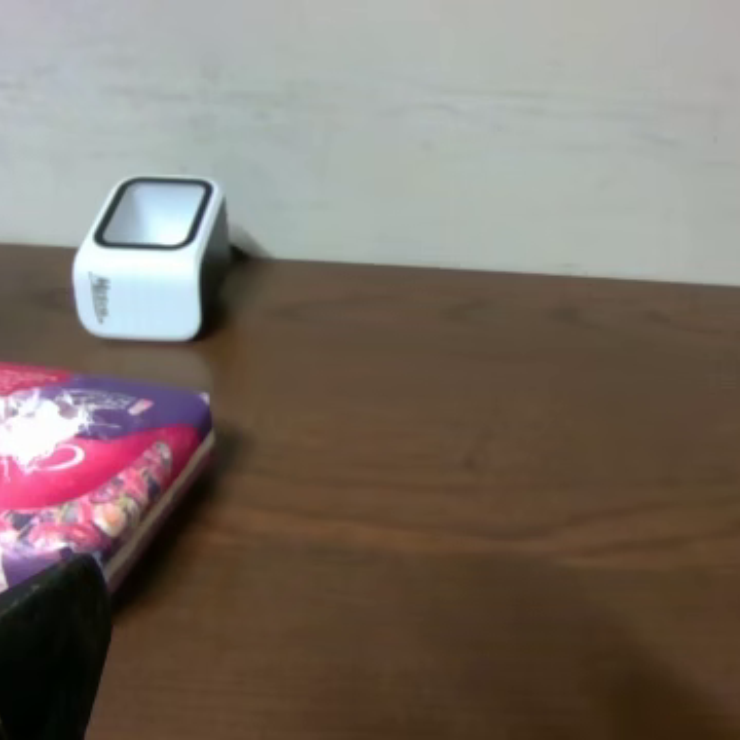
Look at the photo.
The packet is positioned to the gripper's left.
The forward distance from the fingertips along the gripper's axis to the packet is 6.3 inches.
